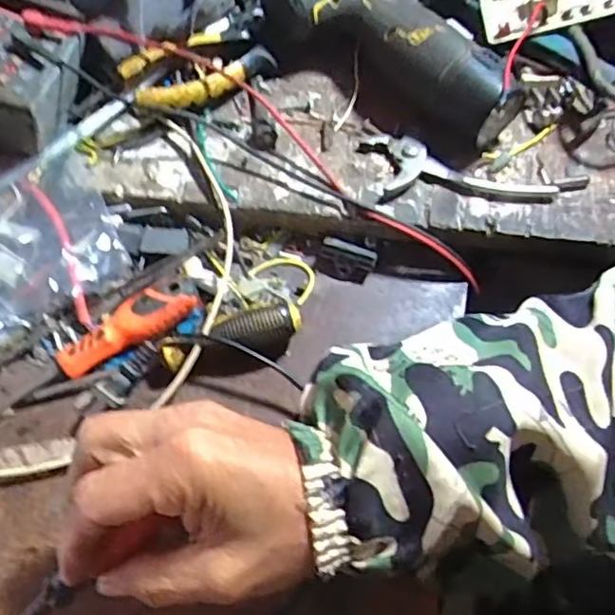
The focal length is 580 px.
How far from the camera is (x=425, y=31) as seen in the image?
382 mm

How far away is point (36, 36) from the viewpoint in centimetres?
41.0

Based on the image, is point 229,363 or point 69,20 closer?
point 229,363

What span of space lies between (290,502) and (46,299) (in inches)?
9.18

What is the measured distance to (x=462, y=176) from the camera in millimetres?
391

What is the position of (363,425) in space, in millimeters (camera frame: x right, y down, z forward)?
(25, 52, 256)

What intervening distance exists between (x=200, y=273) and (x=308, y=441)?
0.163 metres

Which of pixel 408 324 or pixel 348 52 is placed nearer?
pixel 408 324

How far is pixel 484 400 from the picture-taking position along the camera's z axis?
10.68 inches

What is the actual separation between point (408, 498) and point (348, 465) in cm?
2.9

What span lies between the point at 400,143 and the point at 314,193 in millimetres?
68

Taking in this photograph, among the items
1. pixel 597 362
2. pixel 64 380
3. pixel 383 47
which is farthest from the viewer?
pixel 383 47

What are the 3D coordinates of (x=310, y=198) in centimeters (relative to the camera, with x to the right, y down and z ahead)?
(0.2, -7.3, 39.1)

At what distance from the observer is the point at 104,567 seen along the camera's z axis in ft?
0.850

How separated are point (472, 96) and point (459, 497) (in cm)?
26.1

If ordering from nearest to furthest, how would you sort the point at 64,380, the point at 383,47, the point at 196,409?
the point at 196,409 < the point at 64,380 < the point at 383,47

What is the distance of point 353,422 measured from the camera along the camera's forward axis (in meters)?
0.257

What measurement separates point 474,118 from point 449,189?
1.97 inches

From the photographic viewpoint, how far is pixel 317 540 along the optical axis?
0.797ft

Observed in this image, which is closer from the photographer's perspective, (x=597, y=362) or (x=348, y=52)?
(x=597, y=362)

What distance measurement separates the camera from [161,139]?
0.418 meters

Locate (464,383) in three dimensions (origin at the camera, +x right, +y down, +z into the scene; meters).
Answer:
(0.075, 0.037, 0.279)

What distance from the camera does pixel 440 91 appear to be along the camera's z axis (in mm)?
383
